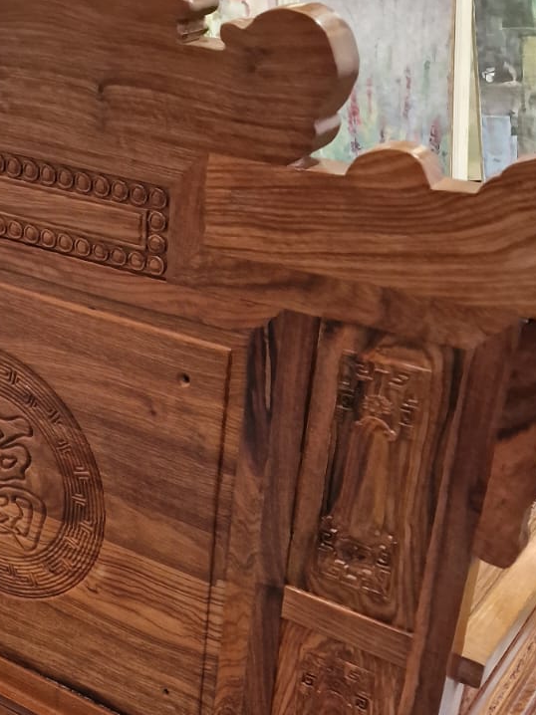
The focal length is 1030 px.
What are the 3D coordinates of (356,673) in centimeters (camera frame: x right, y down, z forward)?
(8, 28, 90)

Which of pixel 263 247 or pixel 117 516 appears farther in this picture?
pixel 117 516

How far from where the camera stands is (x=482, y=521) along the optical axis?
785 mm

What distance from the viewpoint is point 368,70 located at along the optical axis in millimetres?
2398

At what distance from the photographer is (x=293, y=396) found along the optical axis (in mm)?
838

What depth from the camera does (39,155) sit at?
0.89 meters

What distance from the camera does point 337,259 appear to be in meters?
0.78

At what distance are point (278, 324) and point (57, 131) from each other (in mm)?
249

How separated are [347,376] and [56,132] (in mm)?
319

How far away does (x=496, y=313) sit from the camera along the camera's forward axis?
2.41ft

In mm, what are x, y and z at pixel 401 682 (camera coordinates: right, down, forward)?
(113, 277, 878)

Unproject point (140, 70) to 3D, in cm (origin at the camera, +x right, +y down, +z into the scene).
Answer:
(-10, -22, 81)

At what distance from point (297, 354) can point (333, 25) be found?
242 mm

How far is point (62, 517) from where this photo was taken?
1022 millimetres

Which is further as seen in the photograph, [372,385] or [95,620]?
[95,620]

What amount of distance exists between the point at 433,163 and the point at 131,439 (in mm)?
373

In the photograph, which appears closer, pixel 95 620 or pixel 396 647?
pixel 396 647

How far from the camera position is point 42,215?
2.99ft

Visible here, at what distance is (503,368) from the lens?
752 mm

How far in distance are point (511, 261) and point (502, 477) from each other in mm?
161

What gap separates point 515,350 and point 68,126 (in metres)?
0.40
